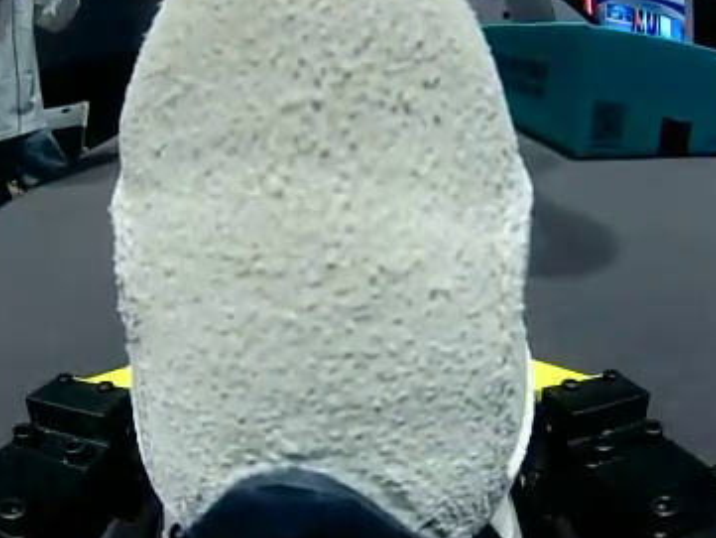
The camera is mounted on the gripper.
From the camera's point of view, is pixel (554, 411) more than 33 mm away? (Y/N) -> Y
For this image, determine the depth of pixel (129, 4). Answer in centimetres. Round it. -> 195 cm
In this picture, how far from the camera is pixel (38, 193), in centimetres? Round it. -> 35 cm
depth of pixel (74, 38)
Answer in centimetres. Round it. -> 197 cm
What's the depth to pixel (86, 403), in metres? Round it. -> 0.07 m
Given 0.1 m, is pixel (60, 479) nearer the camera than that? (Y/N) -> Y
